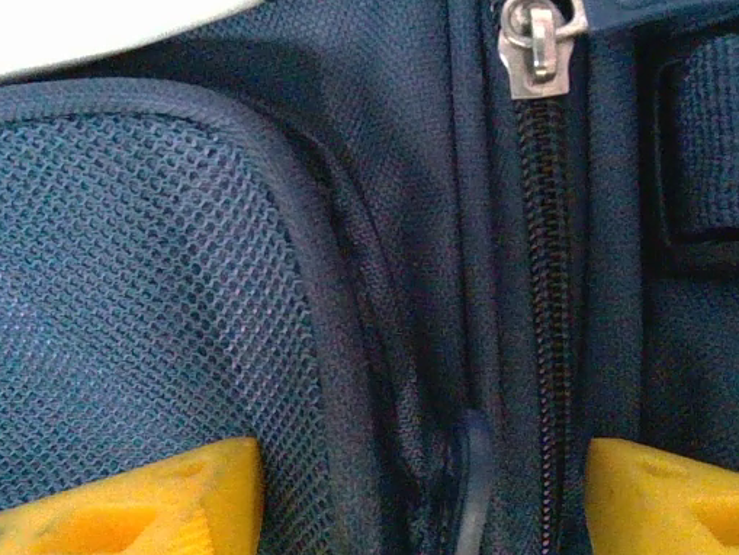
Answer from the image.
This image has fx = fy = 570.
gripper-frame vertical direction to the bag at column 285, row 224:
up
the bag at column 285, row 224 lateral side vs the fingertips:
left
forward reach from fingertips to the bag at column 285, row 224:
0.009 m
